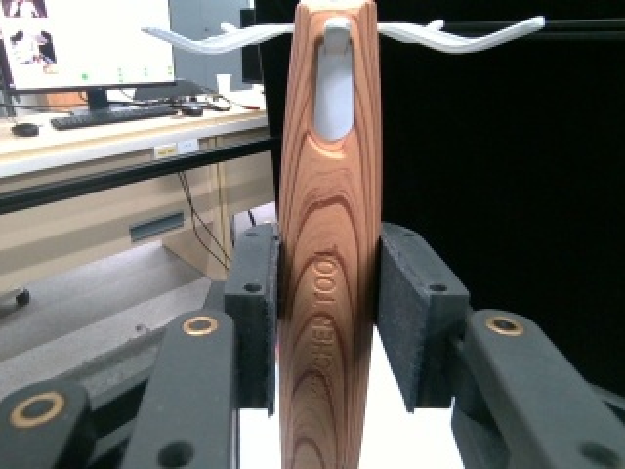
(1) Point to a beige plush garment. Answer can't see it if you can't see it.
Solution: can't see it
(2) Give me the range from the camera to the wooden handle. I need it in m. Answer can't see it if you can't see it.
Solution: 0.094 metres.
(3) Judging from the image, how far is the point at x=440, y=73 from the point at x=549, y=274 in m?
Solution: 0.473 metres.
